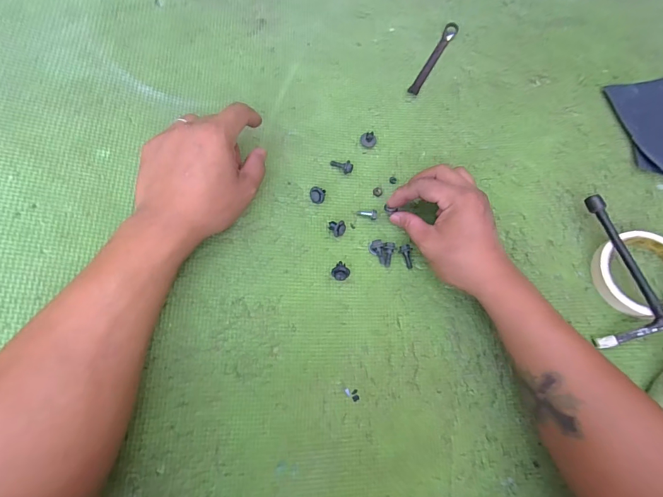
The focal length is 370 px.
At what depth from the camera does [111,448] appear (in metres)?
0.246

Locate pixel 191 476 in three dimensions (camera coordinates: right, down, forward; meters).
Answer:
(-0.116, 0.189, 0.307)

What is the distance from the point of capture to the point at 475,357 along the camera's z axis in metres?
0.385

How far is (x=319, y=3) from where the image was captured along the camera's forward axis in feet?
1.690

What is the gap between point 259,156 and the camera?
378 millimetres

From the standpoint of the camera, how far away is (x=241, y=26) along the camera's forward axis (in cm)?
45.8

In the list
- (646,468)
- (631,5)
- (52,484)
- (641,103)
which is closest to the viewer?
(52,484)

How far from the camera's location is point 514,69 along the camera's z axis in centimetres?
51.6

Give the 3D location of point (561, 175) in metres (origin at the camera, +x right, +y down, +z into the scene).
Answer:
(0.282, -0.089, 0.454)

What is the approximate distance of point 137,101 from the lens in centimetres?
37.2

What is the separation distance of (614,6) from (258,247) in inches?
25.61

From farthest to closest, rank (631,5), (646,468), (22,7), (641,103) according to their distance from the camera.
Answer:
(631,5), (641,103), (22,7), (646,468)

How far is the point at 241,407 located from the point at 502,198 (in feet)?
1.201

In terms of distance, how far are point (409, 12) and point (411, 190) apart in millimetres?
330

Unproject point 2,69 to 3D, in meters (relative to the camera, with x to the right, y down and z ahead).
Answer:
(-0.293, -0.160, 0.330)

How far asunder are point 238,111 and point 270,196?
95 millimetres

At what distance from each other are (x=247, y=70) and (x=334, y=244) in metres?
0.234

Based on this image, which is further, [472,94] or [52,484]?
[472,94]

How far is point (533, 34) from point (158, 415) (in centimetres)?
67.3

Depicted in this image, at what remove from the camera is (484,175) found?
1.497ft

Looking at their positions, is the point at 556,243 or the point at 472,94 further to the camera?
the point at 472,94

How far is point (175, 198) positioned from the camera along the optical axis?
30.3 centimetres

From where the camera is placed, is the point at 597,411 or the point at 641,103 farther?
the point at 641,103
